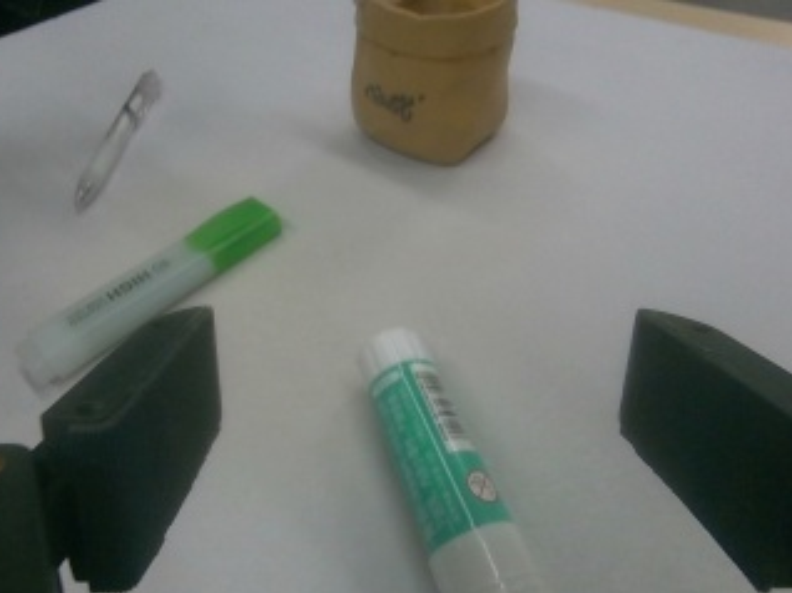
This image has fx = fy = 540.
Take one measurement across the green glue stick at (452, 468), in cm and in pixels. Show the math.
Physical span ≈ 2.2 cm
Opposite edges: (406, 488), (479, 457)
Span in the image = √((479 - 406)² + (488 - 457)²) = 79 px
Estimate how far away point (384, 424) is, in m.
0.17
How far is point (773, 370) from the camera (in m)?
0.07
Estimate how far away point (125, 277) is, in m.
0.23
